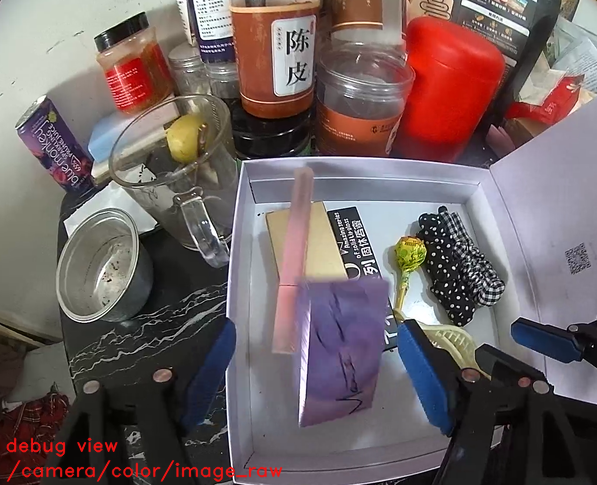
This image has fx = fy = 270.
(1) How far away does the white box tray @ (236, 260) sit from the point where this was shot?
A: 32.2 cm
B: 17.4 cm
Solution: B: 17.4 cm
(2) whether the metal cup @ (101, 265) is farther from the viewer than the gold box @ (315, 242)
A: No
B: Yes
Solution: B: Yes
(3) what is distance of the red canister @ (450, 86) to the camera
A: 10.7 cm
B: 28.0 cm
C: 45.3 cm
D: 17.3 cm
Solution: D: 17.3 cm
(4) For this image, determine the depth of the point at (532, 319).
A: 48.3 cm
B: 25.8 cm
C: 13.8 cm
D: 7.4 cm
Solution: C: 13.8 cm
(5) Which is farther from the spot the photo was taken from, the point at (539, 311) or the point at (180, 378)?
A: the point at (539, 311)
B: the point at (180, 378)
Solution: A: the point at (539, 311)
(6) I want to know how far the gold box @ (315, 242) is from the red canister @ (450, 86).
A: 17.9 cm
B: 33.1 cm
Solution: A: 17.9 cm
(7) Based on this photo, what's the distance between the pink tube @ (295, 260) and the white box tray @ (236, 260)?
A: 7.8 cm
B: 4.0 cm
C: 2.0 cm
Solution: B: 4.0 cm
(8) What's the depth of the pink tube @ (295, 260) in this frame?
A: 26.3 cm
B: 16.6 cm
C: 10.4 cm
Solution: B: 16.6 cm
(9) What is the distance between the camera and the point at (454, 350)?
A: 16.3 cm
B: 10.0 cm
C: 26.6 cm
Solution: A: 16.3 cm
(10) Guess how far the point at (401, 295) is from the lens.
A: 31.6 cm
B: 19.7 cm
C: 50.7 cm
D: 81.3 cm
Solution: B: 19.7 cm
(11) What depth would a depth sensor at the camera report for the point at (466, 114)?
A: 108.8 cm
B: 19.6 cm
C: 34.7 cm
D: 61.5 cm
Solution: B: 19.6 cm
